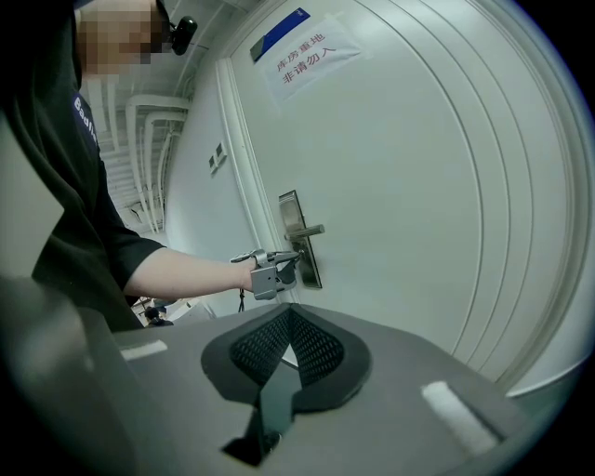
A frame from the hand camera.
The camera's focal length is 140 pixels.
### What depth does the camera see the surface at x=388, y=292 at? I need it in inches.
Approximately 13.0 inches

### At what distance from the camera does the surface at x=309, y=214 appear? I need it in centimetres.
Approximately 41.6 centimetres

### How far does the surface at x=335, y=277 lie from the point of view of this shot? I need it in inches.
Approximately 16.7 inches

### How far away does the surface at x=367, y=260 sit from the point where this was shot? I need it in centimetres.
Approximately 34.6 centimetres

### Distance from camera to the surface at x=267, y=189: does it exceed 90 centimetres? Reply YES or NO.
NO

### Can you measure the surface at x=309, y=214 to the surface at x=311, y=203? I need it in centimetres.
Approximately 3.5 centimetres

